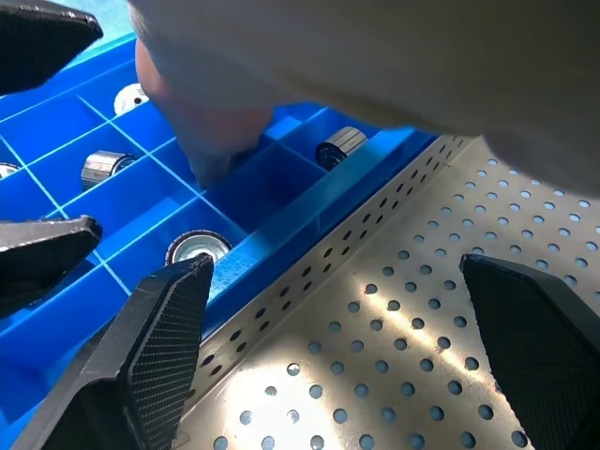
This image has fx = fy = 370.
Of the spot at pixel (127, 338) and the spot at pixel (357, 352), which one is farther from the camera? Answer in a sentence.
Of the spot at pixel (357, 352) and the spot at pixel (127, 338), the more distant from the viewpoint is the spot at pixel (357, 352).
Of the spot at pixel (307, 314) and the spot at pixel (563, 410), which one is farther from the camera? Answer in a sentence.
Of the spot at pixel (563, 410) and the spot at pixel (307, 314), the more distant from the viewpoint is the spot at pixel (307, 314).
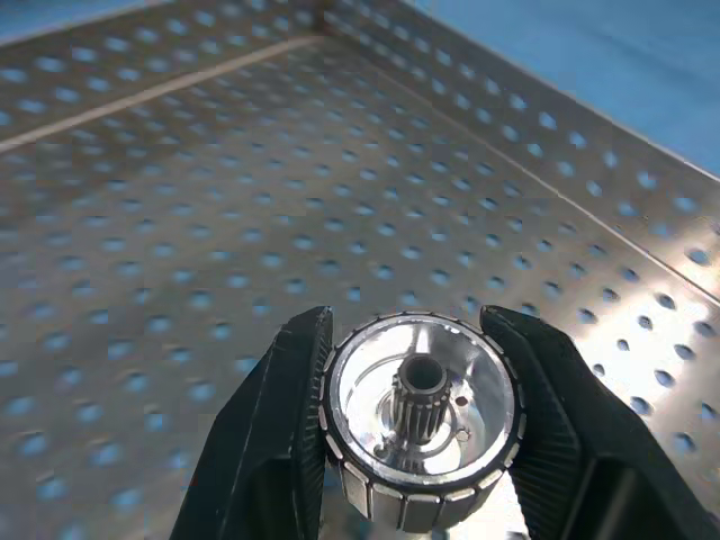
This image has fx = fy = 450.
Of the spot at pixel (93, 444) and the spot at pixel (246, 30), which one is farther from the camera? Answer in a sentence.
Of the spot at pixel (246, 30) and the spot at pixel (93, 444), the more distant from the viewpoint is the spot at pixel (246, 30).
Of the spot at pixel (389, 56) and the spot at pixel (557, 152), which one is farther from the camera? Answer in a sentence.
Of the spot at pixel (557, 152) and the spot at pixel (389, 56), the more distant from the viewpoint is the spot at pixel (389, 56).
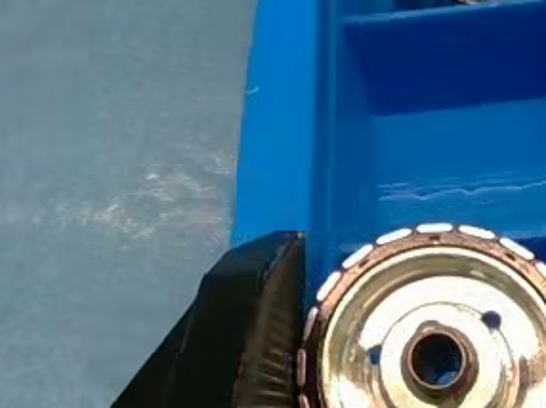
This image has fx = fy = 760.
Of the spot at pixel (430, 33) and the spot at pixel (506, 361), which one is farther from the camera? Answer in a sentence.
Of the spot at pixel (506, 361) and the spot at pixel (430, 33), the more distant from the viewpoint is the spot at pixel (430, 33).
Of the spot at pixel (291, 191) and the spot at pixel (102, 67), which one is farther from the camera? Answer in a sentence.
Of the spot at pixel (102, 67) and the spot at pixel (291, 191), the more distant from the viewpoint is the spot at pixel (102, 67).
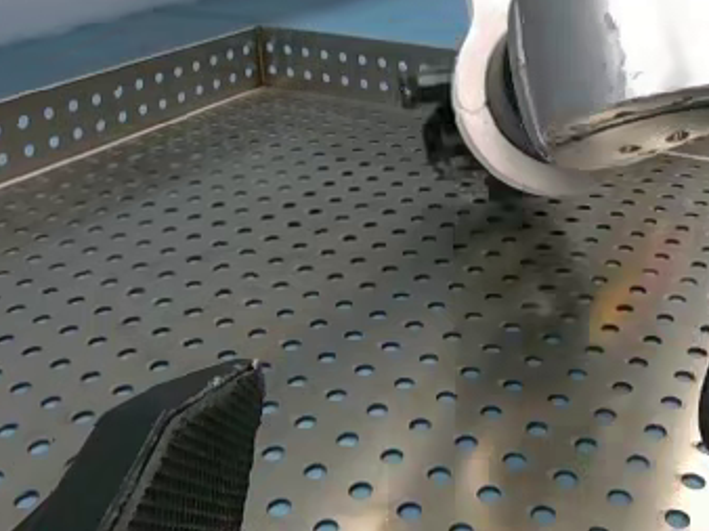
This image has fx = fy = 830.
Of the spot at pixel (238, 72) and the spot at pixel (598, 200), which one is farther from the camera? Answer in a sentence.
Of the spot at pixel (598, 200) and the spot at pixel (238, 72), the more distant from the viewpoint is the spot at pixel (238, 72).
